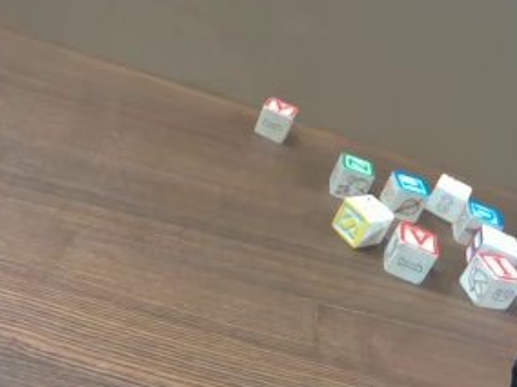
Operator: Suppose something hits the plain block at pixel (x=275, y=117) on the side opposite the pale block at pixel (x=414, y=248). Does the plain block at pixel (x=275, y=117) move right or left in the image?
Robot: right
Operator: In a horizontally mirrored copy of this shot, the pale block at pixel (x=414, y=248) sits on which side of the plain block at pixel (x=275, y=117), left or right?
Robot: left
